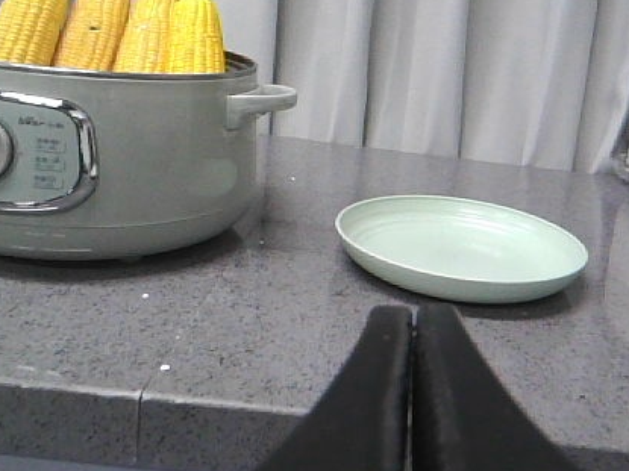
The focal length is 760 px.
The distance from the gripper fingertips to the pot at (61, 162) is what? 15.9 inches
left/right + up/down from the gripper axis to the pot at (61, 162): left 8.3 inches / down 3.5 inches
